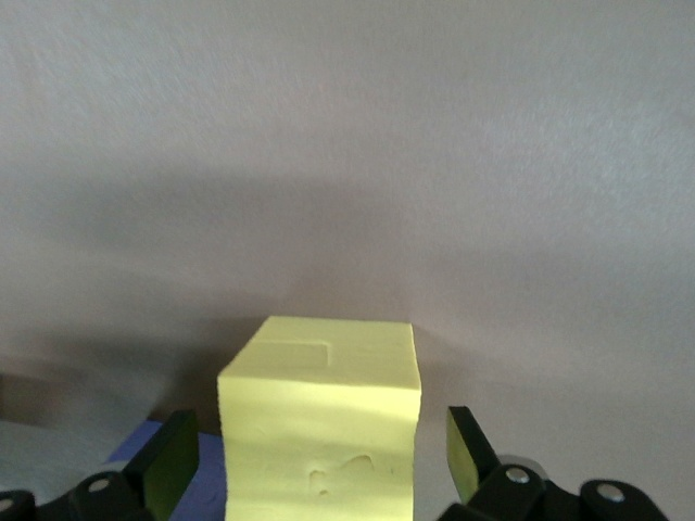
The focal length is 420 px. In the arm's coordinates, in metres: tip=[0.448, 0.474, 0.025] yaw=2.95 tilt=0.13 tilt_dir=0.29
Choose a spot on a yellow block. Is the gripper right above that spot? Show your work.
Yellow block: pixel (320, 434)
Where the gripper would land: (322, 415)
Offset right in the image: about 0.006 m
Offset up in the image: about 0.015 m (as if seen from straight overhead; perspective puts the point's pixel below the landing spot)
Image right, in the arm's axes = (cos(yaw), sin(yaw)) = (cos(2.95), sin(2.95)) = (-0.982, 0.190)
Image up, in the arm's axes = (-sin(yaw), cos(yaw)) = (-0.190, -0.982)
Move = offset right * image right + offset up * image up = 0.006 * (-0.982, 0.190) + 0.015 * (-0.190, -0.982) = (-0.009, -0.014) m
Target = tip + move = (0.448, 0.474) + (-0.009, -0.014) = (0.439, 0.460) m
Length of the move = sqrt((-0.009)^2 + (-0.014)^2) = 0.017 m
Lined up (within 0.02 m)? 0.017 < 0.02, so yes
